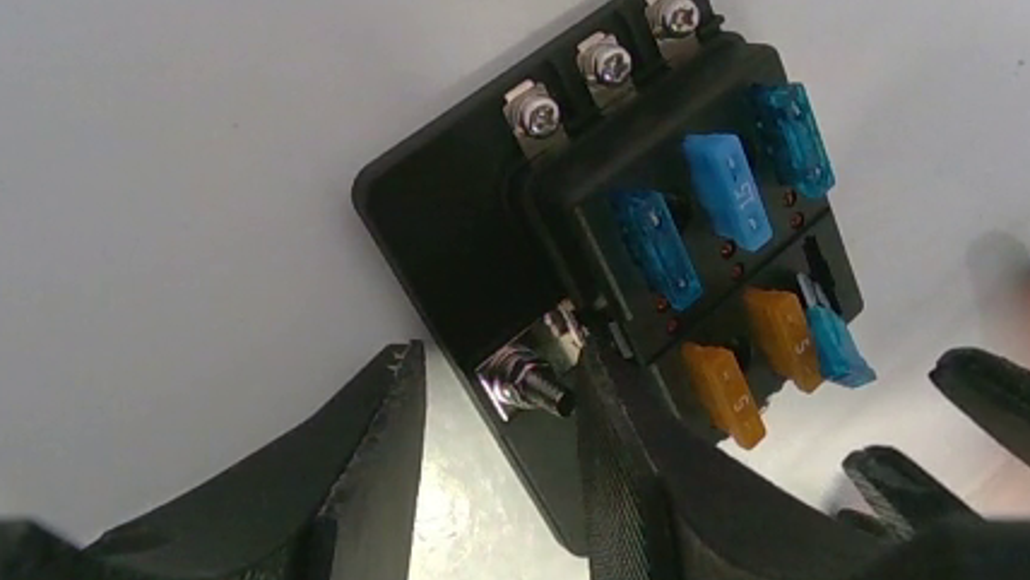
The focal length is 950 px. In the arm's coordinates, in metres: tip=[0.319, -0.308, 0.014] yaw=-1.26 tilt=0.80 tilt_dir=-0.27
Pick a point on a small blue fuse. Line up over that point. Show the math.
Small blue fuse: pixel (783, 116)
Where the gripper would land: (455, 350)
Error right in the picture ≈ 0.047 m
Error up in the picture ≈ 0.036 m
Picture right, in the arm's axes = (cos(yaw), sin(yaw)) = (cos(-1.26), sin(-1.26)) = (0.306, -0.952)
Picture up, in the arm's axes = (-sin(yaw), cos(yaw)) = (0.952, 0.306)
Move = error right * picture right + error up * picture up = 0.047 * (0.306, -0.952) + 0.036 * (0.952, 0.306) = (0.049, -0.034) m
Goal = tip + move = (0.319, -0.308) + (0.049, -0.034) = (0.368, -0.342) m
Length of the move = sqrt(0.049^2 + (-0.034)^2) = 0.060 m
Already lined up (within 0.02 m)? 0.060 >= 0.02, so no
